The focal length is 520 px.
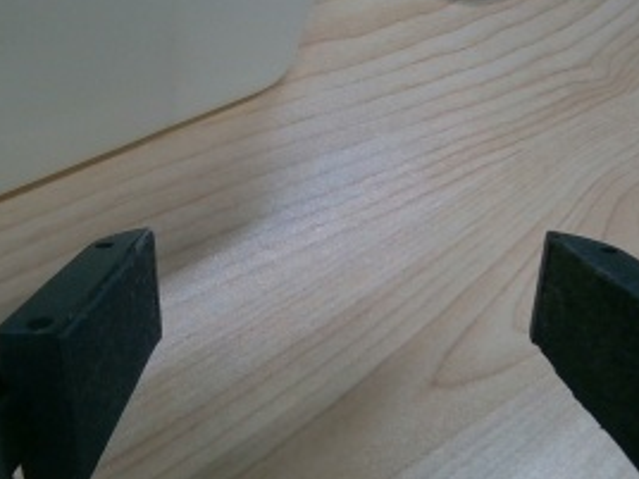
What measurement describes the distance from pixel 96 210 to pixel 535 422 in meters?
0.124

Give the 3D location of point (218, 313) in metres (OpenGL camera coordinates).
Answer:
(-0.025, -0.018, -0.127)

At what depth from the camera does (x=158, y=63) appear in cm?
11.7

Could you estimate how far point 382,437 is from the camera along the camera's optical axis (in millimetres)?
123

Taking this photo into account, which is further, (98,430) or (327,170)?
(327,170)

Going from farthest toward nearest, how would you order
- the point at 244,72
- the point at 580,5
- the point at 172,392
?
the point at 580,5 → the point at 244,72 → the point at 172,392

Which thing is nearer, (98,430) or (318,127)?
(98,430)

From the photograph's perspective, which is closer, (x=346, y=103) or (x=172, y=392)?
(x=172, y=392)

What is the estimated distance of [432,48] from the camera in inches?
7.61

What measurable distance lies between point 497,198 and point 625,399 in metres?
0.098

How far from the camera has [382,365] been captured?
131 mm

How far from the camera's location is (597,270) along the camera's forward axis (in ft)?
0.267

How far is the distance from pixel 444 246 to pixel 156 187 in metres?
0.083

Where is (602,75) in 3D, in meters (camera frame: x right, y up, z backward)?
(0.113, 0.066, -0.211)

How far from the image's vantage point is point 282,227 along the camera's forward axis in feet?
0.467

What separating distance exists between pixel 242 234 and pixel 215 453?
0.179 feet

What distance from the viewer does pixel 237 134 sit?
0.153 m

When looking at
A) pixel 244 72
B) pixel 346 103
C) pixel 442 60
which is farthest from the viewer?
pixel 442 60

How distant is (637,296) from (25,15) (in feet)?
0.348

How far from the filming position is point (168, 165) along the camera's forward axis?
142mm

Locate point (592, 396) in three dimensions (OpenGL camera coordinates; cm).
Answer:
(4.2, -2.5, -8.3)

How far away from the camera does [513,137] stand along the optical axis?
7.14 inches

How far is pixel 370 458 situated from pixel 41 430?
7.8 centimetres
